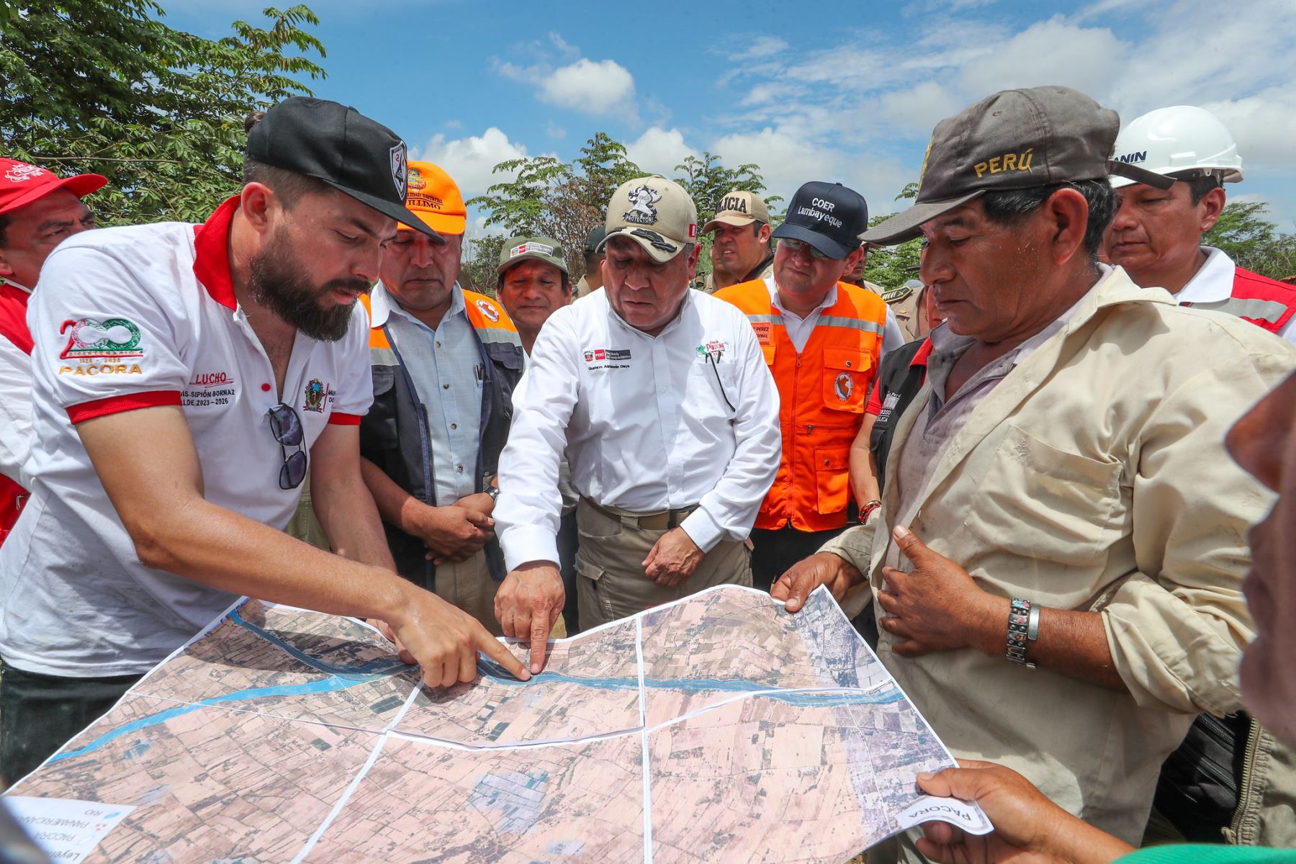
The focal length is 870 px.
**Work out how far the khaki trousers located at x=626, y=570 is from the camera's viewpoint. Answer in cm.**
179

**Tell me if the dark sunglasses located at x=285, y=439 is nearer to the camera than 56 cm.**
no

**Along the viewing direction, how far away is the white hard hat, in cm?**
190

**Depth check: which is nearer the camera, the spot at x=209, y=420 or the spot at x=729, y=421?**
spot at x=209, y=420

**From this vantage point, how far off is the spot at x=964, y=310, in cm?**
119

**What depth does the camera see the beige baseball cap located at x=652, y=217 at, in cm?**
177

